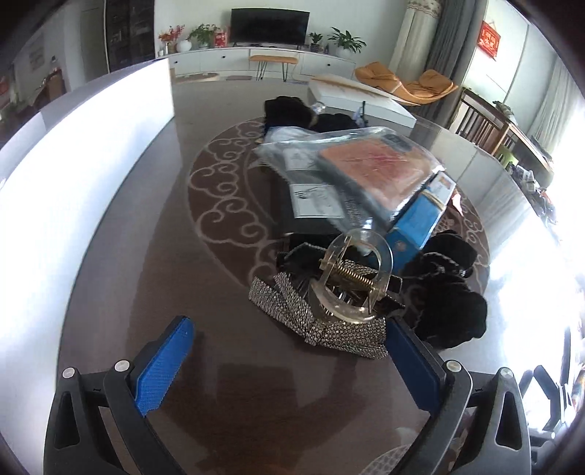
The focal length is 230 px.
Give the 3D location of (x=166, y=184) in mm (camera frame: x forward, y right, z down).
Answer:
(208, -128, -74)

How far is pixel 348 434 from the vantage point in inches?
4.34

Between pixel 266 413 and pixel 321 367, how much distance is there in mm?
48

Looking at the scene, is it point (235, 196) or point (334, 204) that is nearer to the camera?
point (334, 204)

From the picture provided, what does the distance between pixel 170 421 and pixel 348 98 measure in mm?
503

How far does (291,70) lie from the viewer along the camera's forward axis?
194.2 cm

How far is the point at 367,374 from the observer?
0.135 metres

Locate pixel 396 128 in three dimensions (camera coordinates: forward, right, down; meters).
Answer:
(0.368, 0.224, -0.256)

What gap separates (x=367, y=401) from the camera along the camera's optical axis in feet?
0.406

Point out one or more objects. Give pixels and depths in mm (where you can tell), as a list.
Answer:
- rhinestone bow clip (318,325): 132 mm
- clear bag (350,168)
- white board (91,154)
- blue box (420,219)

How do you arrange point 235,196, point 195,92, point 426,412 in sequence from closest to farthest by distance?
point 426,412, point 235,196, point 195,92

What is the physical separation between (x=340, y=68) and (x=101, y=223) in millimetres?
2847

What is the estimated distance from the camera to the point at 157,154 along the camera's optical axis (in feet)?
0.775

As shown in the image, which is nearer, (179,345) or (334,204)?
(179,345)

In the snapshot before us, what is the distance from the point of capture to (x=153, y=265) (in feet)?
0.520

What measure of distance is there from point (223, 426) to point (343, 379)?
85 millimetres

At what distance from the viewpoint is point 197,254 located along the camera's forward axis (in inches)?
6.67

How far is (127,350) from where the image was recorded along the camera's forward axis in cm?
12.1
